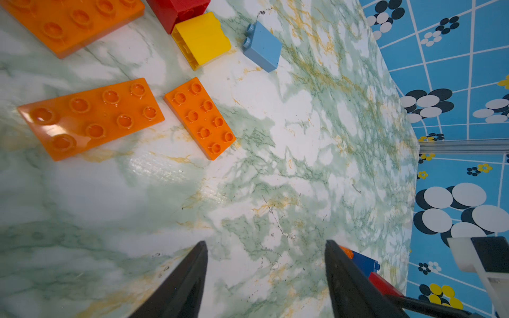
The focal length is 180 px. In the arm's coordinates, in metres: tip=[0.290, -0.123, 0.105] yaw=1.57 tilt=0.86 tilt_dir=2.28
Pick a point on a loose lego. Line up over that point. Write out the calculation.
Loose lego: at (201, 118)
Going straight down, the gripper lands at: (197, 211)
Error right in the image ~ -0.002 m
Error up in the image ~ 0.080 m
Image right, in the arm's axes = (cos(yaw), sin(yaw)) = (cos(1.57), sin(1.57)) = (0.001, 1.000)
Image up, in the arm's axes = (-sin(yaw), cos(yaw)) = (-1.000, 0.001)
Move = error right * image right + error up * image up = -0.002 * (0.001, 1.000) + 0.080 * (-1.000, 0.001) = (-0.080, -0.002) m
Target = tip + move = (0.290, -0.123) + (-0.080, -0.002) = (0.210, -0.125) m
Length of the move = sqrt((-0.080)**2 + (-0.002)**2) = 0.080 m
Lined up before the move (within 0.02 m)? 0.080 >= 0.02, so no
